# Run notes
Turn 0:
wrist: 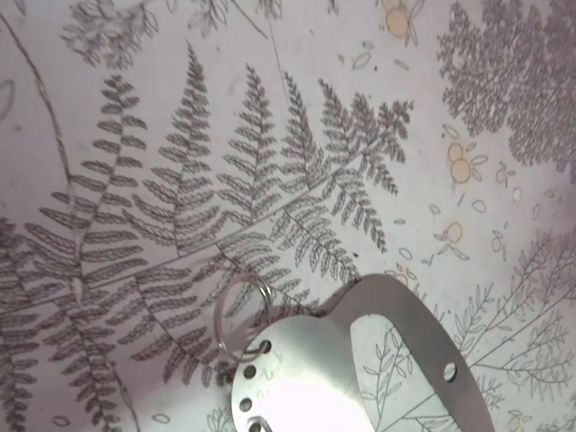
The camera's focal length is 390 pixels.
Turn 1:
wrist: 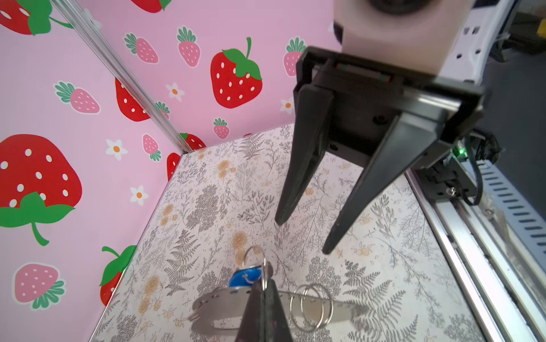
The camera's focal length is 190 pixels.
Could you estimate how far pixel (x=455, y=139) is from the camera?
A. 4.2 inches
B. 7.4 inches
A. 4.2 inches
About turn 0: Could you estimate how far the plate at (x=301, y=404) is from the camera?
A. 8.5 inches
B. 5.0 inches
B. 5.0 inches
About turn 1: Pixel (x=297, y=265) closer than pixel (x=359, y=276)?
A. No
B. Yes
A. No
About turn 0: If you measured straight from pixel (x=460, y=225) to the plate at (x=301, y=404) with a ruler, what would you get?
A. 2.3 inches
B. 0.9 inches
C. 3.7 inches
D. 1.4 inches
C. 3.7 inches
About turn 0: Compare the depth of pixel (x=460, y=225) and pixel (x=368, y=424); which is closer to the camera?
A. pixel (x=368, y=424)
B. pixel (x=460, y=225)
A. pixel (x=368, y=424)
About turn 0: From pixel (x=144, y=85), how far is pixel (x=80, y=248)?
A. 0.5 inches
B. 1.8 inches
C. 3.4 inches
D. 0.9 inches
B. 1.8 inches
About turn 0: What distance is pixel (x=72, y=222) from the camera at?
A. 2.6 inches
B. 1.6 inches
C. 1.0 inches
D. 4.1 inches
D. 4.1 inches
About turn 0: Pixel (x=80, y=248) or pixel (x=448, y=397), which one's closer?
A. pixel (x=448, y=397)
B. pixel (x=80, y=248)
B. pixel (x=80, y=248)
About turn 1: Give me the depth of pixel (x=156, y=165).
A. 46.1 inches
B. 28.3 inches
B. 28.3 inches
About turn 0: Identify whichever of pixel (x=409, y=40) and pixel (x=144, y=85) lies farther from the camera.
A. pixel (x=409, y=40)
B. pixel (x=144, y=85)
A. pixel (x=409, y=40)
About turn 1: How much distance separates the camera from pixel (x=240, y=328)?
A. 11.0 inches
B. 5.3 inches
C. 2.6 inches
C. 2.6 inches
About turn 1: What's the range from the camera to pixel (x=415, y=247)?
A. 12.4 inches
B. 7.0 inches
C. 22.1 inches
A. 12.4 inches
